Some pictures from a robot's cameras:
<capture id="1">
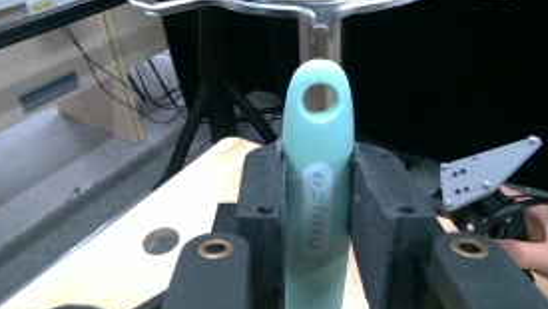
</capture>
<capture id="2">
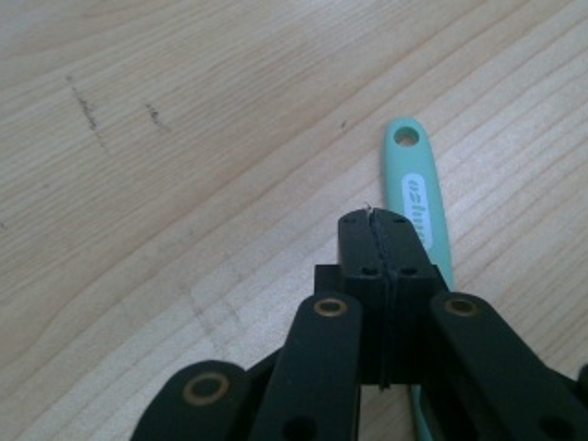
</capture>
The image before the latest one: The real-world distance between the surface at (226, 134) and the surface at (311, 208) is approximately 162 cm.
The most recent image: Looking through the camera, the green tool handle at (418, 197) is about 12 cm away.
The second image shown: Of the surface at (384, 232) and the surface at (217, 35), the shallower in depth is the surface at (384, 232).
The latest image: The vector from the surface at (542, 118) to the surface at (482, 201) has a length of 4 cm.
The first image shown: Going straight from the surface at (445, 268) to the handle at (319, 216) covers 5 cm.
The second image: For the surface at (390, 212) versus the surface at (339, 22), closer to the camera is the surface at (390, 212).
